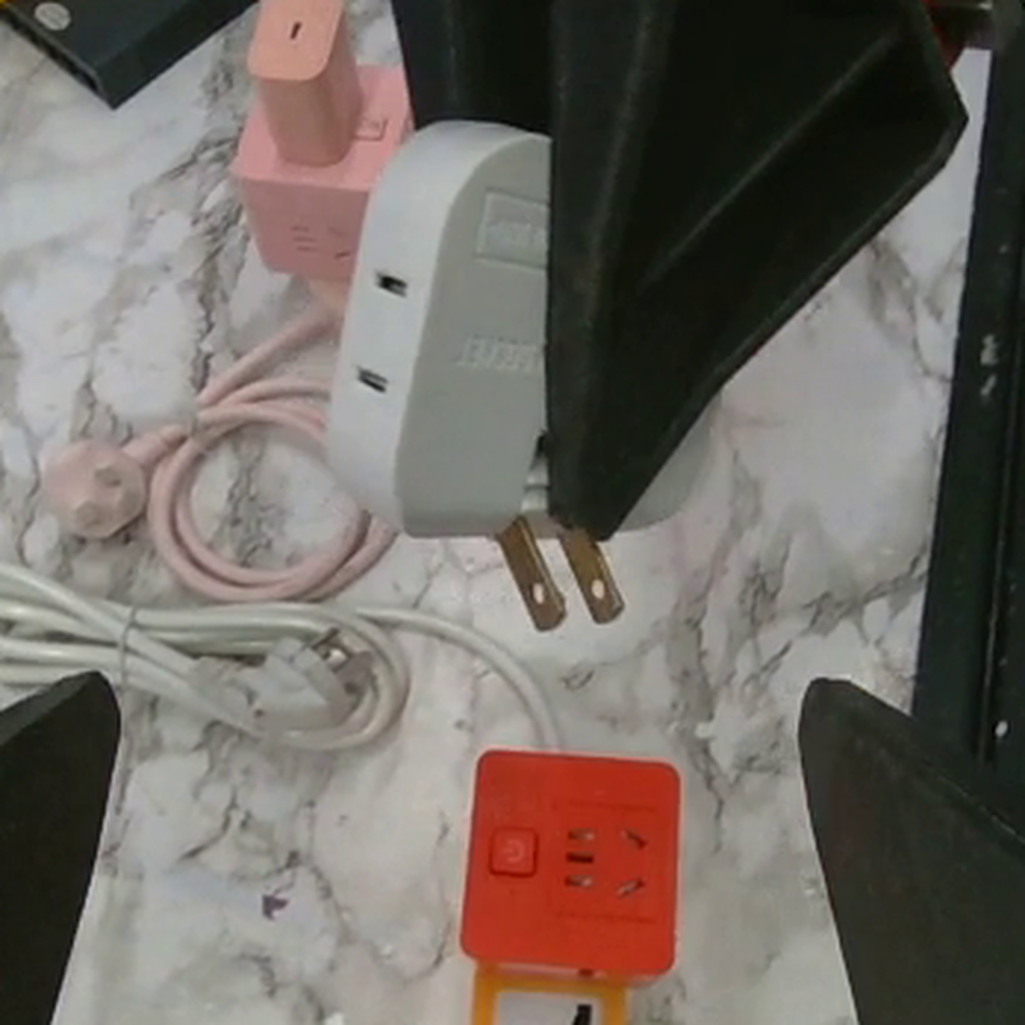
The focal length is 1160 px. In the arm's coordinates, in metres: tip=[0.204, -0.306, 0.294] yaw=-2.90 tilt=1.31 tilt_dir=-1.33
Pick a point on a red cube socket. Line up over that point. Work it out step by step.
Red cube socket: at (572, 876)
Where the gripper would land: (495, 915)
Gap right in the image ~ 0.021 m
Gap up in the image ~ 0.010 m
Image right, in the arm's axes = (cos(yaw), sin(yaw)) = (cos(-2.90), sin(-2.90)) = (-0.971, -0.239)
Image up, in the arm's axes = (-sin(yaw), cos(yaw)) = (0.239, -0.971)
Move = gap right * image right + gap up * image up = 0.021 * (-0.971, -0.239) + 0.010 * (0.239, -0.971) = (-0.018, -0.015) m
Goal = tip + move = (0.204, -0.306) + (-0.018, -0.015) = (0.186, -0.321) m
Distance to move = sqrt((-0.018)**2 + (-0.015)**2) = 0.023 m
Lined up to begin with (within 0.02 m)? 0.023 >= 0.02, so no
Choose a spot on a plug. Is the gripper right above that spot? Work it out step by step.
Plug: at (331, 119)
Where the gripper would land: (495, 915)
Gap right in the image ~ -0.057 m
Gap up in the image ~ 0.264 m
Image right, in the arm's axes = (cos(yaw), sin(yaw)) = (cos(-2.90), sin(-2.90)) = (-0.971, -0.239)
Image up, in the arm's axes = (-sin(yaw), cos(yaw)) = (0.239, -0.971)
Move = gap right * image right + gap up * image up = -0.057 * (-0.971, -0.239) + 0.264 * (0.239, -0.971) = (0.118, -0.243) m
Goal = tip + move = (0.204, -0.306) + (0.118, -0.243) = (0.322, -0.549) m
Distance to move = sqrt(0.118**2 + (-0.243)**2) = 0.270 m
Lined up (within 0.02 m)? 0.270 >= 0.02, so no
